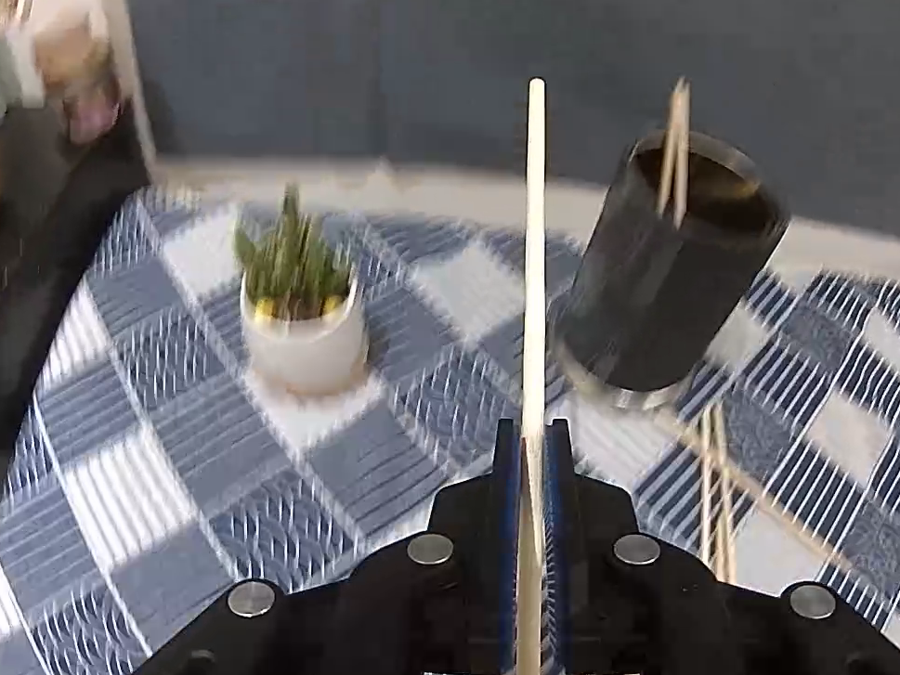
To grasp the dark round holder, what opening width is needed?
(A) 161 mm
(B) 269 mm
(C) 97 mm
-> C
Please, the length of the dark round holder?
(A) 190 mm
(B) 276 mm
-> A
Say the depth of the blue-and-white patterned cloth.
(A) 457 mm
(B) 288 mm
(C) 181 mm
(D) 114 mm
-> B
